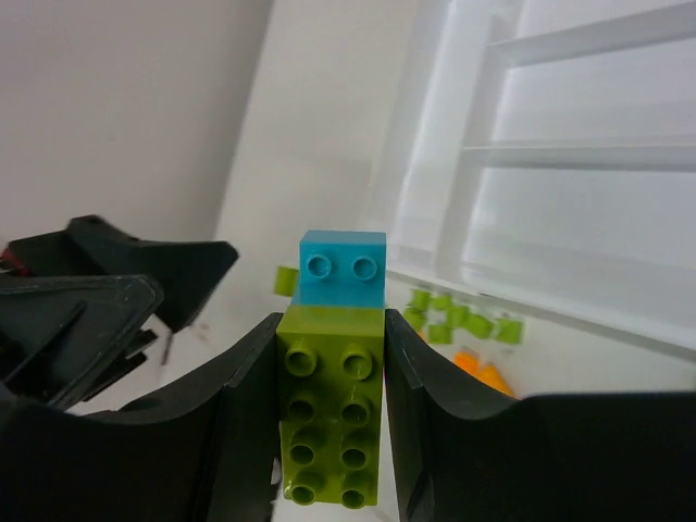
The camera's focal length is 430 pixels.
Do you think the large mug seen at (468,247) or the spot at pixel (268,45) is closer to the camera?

I can't see the large mug here.

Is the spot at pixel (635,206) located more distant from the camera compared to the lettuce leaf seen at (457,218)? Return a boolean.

I don't see the lettuce leaf anywhere in the frame.

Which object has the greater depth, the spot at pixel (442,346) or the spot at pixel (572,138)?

The spot at pixel (442,346) is further.

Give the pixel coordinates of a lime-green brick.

(330,419)

